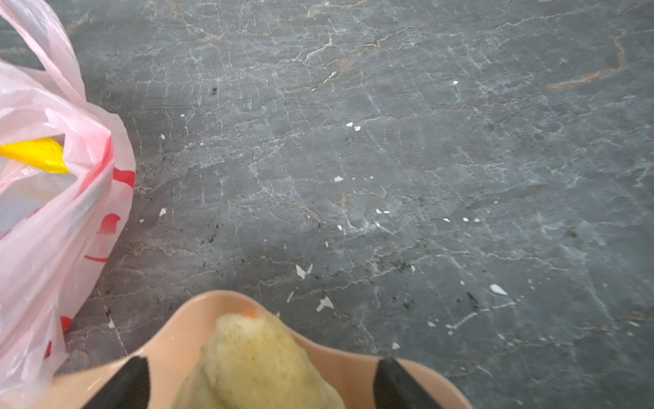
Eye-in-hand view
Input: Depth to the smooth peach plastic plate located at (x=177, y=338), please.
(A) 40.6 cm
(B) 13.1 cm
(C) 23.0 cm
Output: (B)
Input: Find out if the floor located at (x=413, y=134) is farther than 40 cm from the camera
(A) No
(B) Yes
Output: (A)
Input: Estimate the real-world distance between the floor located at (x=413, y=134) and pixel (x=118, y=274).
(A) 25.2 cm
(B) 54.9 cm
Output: (A)
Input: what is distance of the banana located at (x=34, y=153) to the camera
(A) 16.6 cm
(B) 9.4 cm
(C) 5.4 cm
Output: (A)
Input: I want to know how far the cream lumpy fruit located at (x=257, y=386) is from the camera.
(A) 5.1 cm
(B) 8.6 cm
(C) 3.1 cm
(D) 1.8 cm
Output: (B)
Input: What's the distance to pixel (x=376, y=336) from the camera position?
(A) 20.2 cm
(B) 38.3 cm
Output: (A)
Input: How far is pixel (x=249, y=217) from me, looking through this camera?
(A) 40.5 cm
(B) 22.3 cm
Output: (B)
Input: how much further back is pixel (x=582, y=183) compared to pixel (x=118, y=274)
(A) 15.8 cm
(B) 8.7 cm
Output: (B)
